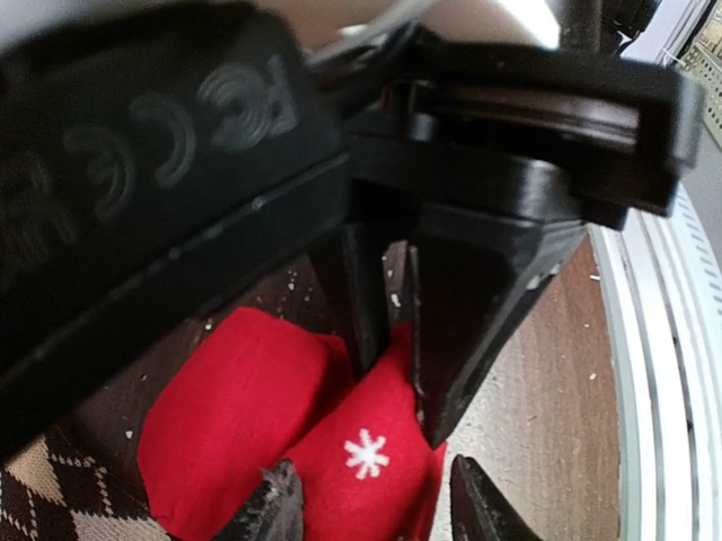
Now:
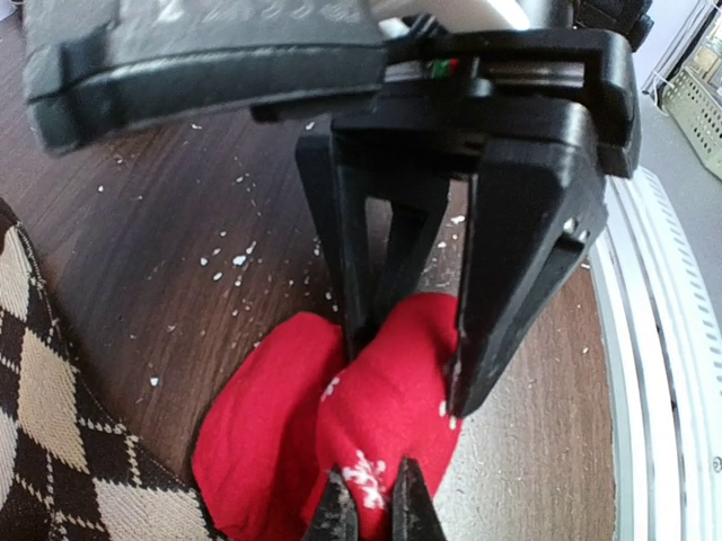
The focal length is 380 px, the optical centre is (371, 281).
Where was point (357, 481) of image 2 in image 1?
moved
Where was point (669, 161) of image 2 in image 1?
hidden
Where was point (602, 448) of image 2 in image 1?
[607, 479]
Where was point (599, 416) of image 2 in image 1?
[605, 444]
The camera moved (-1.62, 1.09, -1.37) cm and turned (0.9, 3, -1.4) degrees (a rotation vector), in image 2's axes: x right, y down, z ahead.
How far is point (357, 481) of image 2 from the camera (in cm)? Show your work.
In image 1: it moved, so can't triangulate
Depth by eye: about 7.7 cm
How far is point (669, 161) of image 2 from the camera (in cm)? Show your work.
In image 1: hidden, so can't triangulate
Depth by eye: about 34.1 cm
